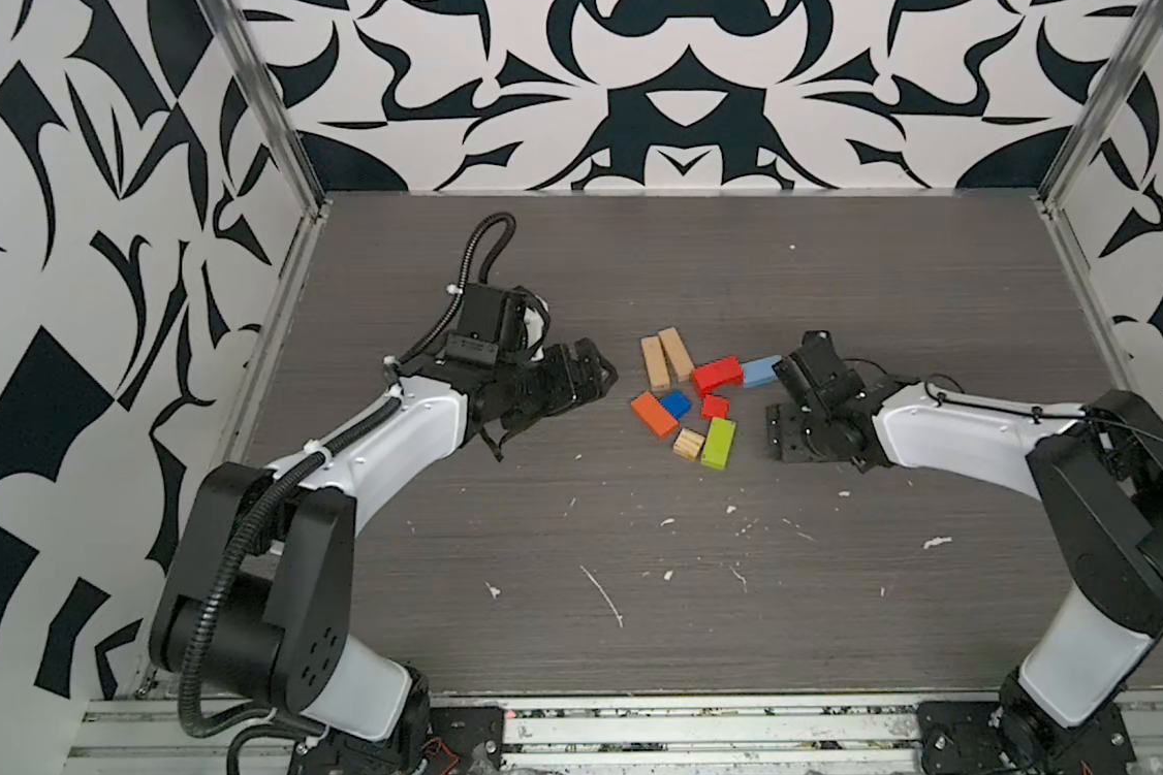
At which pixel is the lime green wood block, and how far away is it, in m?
(720, 436), 0.956 m
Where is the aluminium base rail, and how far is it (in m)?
(564, 746), 0.763 m
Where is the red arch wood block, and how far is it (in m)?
(720, 374), 0.999 m
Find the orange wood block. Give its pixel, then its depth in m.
(645, 405), 0.995 m
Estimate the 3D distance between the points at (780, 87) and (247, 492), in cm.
89.0
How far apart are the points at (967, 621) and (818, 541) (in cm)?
17.0
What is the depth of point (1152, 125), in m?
1.047
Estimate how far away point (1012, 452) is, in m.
0.547
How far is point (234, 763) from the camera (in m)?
0.690
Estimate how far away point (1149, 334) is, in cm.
105.3
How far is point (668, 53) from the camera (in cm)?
108.4
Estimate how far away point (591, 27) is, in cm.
106.0
